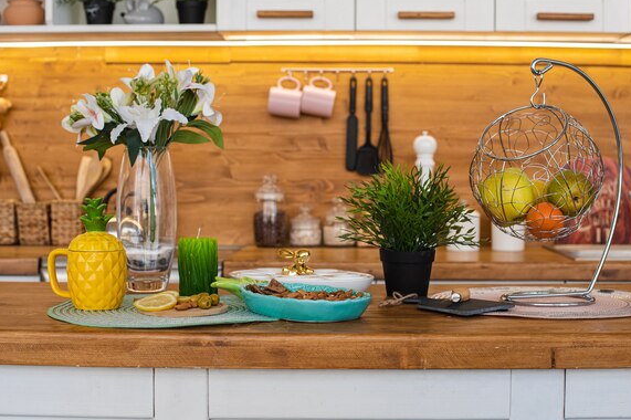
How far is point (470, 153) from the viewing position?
3.08m

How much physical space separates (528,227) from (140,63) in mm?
2020

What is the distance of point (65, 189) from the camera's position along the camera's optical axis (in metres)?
3.12

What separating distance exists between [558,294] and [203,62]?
188 centimetres

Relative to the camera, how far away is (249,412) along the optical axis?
4.12 ft

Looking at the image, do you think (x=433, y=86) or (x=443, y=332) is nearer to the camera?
(x=443, y=332)

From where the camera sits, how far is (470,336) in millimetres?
1219

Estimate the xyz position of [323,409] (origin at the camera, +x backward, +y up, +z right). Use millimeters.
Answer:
(-1250, -296, 11)

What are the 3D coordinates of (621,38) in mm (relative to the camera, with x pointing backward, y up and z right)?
(-2734, 559, 995)

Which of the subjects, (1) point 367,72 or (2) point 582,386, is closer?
(2) point 582,386

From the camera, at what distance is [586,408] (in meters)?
1.25

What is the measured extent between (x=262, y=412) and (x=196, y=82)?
2.13 ft

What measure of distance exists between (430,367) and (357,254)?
1.46 m

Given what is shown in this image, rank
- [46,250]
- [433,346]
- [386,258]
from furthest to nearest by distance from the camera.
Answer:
[46,250] → [386,258] → [433,346]

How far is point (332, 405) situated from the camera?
4.10ft

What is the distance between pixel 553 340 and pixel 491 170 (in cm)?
35

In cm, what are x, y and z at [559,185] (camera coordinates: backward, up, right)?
(-141, 4, 41)

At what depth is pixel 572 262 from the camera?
2461mm

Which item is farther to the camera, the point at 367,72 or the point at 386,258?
the point at 367,72

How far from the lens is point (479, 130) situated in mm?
3092

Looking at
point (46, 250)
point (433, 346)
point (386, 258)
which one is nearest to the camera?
point (433, 346)

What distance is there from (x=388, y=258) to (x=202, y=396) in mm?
452

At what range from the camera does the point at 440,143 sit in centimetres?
308
